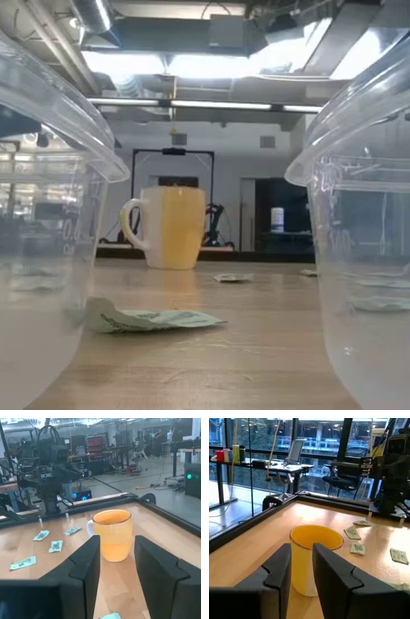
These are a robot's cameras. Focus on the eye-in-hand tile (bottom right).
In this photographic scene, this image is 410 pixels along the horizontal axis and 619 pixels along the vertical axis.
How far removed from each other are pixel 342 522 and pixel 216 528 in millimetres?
1761

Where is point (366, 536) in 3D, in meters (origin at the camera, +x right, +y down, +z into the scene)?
(0.163, 0.053, 0.561)

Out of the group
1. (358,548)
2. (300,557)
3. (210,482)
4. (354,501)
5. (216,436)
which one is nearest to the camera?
(300,557)

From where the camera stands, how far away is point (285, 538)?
483 millimetres

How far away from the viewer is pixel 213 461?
2.043 m

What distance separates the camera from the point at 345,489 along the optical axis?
2663 millimetres

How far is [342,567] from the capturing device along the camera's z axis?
0.076 m

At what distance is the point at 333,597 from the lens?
0.241 ft

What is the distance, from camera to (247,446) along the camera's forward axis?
3.265 meters

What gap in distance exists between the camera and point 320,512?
0.710m

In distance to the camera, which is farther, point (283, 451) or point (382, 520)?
point (283, 451)

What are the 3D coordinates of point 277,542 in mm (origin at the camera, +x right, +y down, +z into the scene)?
(-83, 61, 458)

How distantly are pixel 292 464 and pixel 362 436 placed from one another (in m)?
1.262

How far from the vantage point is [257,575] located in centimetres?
6.4

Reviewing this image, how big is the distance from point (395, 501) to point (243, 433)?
3287 mm

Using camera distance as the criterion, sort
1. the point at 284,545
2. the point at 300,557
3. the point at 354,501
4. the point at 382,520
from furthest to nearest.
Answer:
the point at 354,501 → the point at 382,520 → the point at 300,557 → the point at 284,545

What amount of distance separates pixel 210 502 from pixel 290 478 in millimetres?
1315

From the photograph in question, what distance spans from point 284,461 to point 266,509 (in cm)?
201.4

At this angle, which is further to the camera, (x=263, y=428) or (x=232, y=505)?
(x=263, y=428)

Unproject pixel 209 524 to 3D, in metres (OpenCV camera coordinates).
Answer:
(-1.205, 0.070, 2.016)

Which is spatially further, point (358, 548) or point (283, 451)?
point (283, 451)

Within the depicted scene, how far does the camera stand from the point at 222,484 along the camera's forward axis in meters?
2.488

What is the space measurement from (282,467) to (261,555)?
1.766 m
